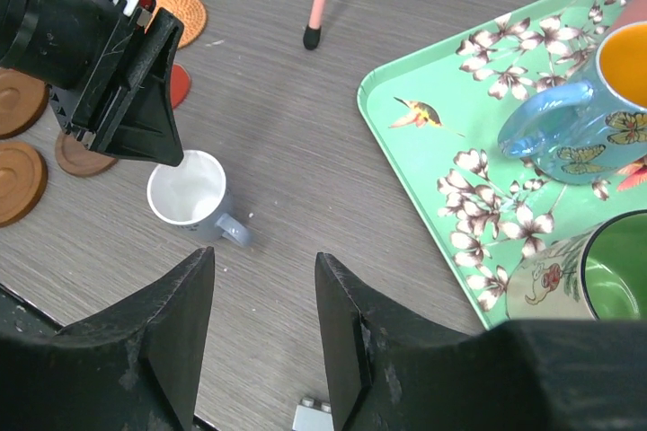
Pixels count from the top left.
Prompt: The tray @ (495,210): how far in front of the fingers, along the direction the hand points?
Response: 15.8 cm

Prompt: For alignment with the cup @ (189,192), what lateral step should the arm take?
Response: left by 7.3 cm

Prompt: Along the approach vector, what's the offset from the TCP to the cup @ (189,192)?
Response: 16.8 cm

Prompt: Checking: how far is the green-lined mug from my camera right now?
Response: 23.8 cm

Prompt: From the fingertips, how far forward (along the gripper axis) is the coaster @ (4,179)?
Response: 24.2 cm

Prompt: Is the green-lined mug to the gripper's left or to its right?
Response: right

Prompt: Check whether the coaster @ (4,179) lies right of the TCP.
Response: no

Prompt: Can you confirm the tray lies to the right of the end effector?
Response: yes

